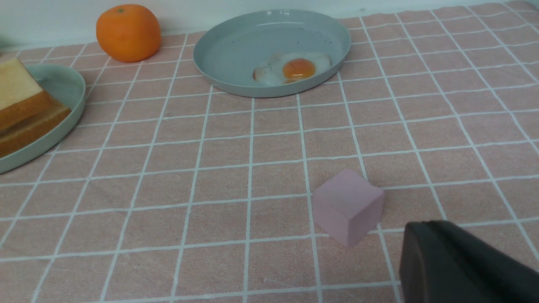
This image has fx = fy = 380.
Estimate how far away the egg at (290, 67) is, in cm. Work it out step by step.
Real span ~ 8.9 cm
Opposite edges: (253, 71), (330, 63)
Span in pixels = sqrt((330 - 253)**2 + (71 - 63)**2) = 77 px
Distance from the camera = focal length * real span / span in pixels = 380 * 8.9 / 77 = 43.9 cm
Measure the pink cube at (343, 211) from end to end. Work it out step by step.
Real span ~ 4.7 cm
Opposite edges: (328, 234), (365, 179)
Span in pixels = sqrt((365 - 328)**2 + (234 - 179)**2) = 66 px
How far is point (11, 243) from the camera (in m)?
0.299
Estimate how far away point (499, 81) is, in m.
0.393
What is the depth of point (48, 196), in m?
0.333
